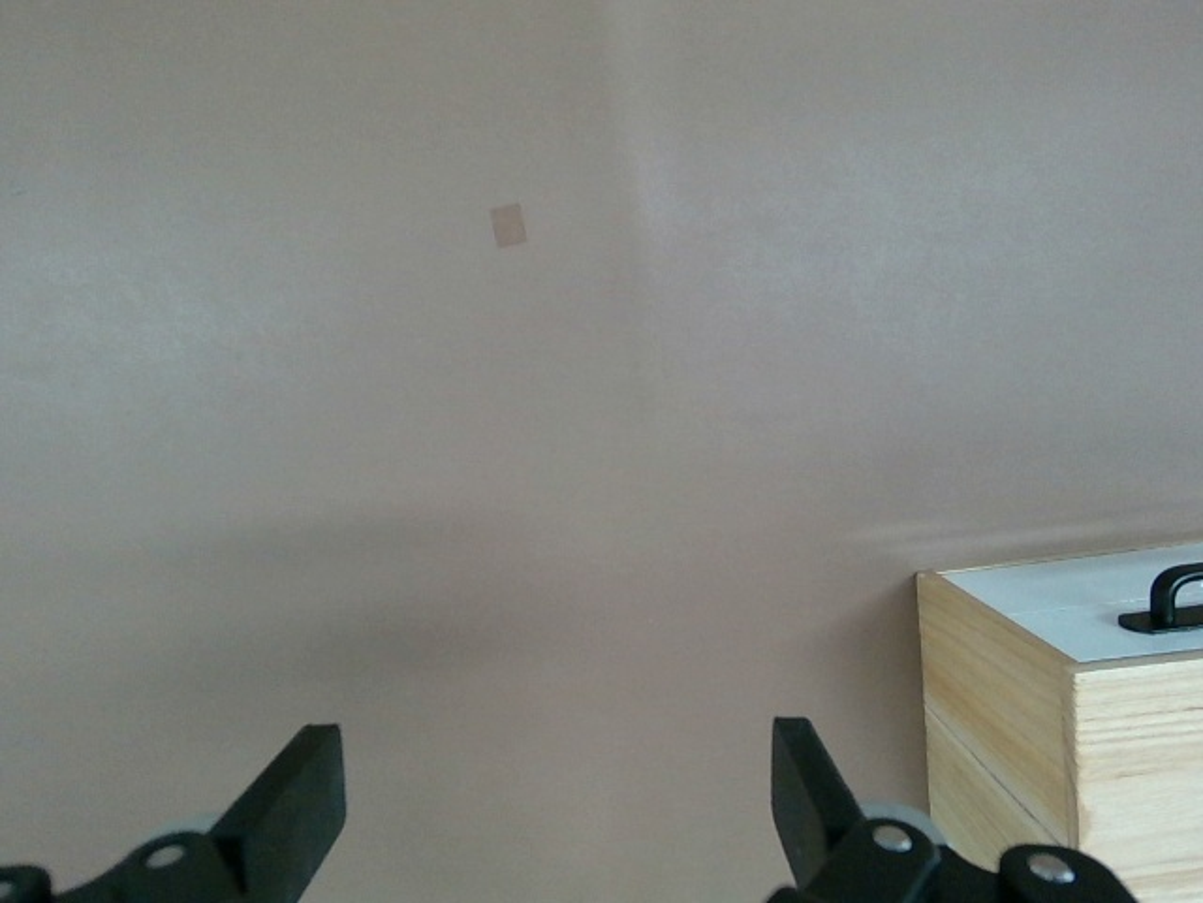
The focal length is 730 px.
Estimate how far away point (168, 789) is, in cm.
61.4
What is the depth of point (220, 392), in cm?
57.1
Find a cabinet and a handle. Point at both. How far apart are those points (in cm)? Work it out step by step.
Cabinet: pixel (997, 715), depth ≈ 48.7 cm
Handle: pixel (1173, 597), depth ≈ 43.2 cm
Difference in the image plane ≈ 11.8 cm
Depth difference = 48.7 - 43.2 = 5.5 cm
Straight-line distance = √(difference in the image plane² + depth difference²) = √(11.8² + 5.5²) = 13.0 cm
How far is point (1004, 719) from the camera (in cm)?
47.6
